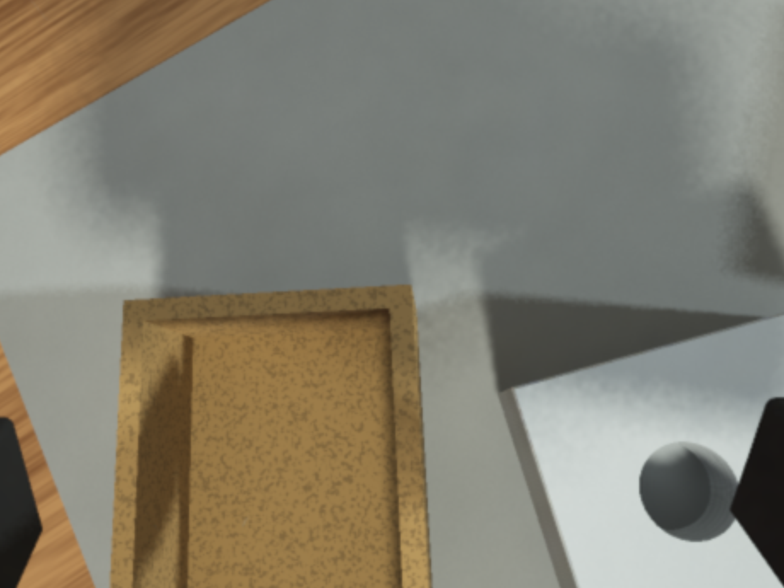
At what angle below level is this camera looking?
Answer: Approximately 79 deg
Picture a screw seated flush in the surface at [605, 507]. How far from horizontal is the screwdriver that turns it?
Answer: Approximately 90 deg
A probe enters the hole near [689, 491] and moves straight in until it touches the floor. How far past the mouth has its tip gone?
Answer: Approximately 1.5cm
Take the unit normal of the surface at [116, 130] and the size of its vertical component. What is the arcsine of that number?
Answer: Approximately 90 deg
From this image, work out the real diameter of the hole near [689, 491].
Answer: Approximately 1.8cm
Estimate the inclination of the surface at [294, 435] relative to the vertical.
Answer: Approximately 90 deg
